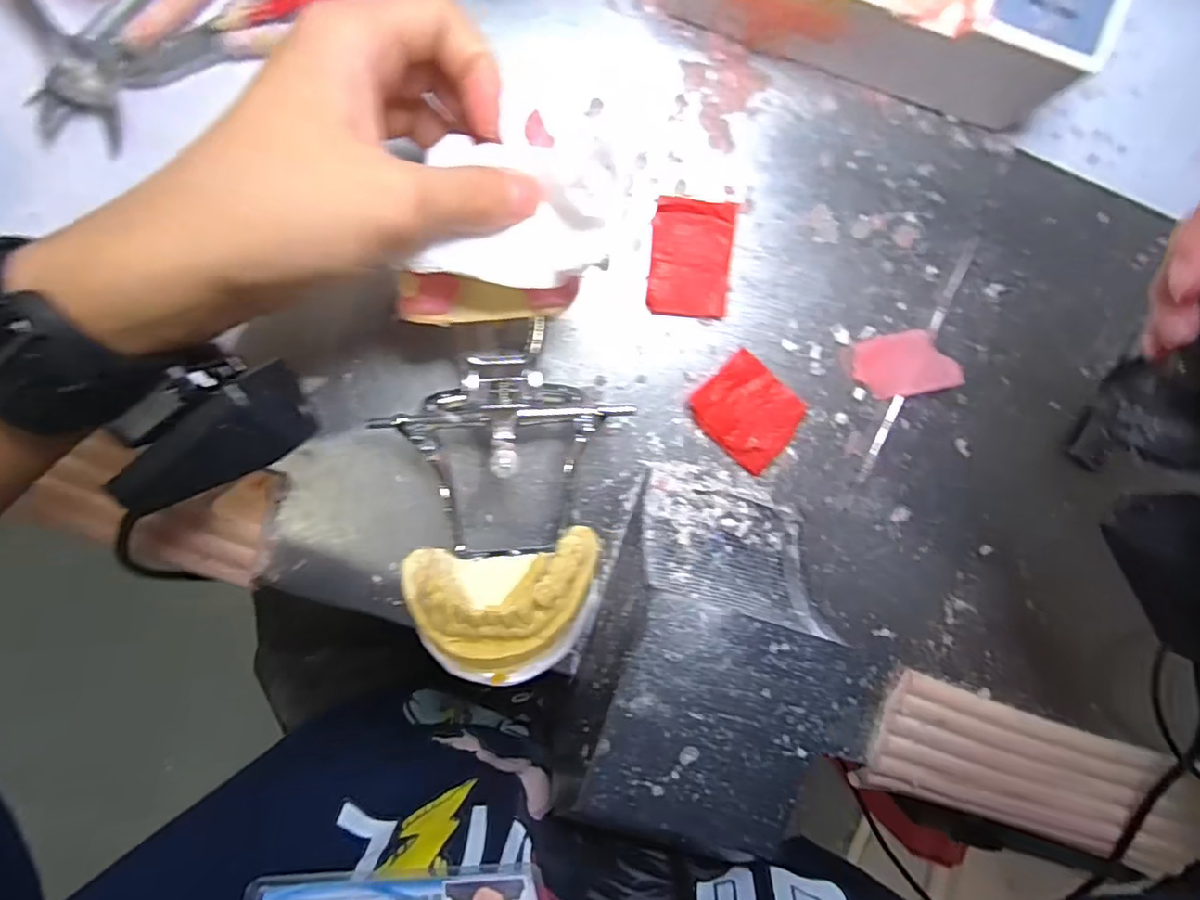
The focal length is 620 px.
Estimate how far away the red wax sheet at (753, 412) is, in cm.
30.4
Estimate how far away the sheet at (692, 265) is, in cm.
29.5
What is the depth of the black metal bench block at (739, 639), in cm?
27.3
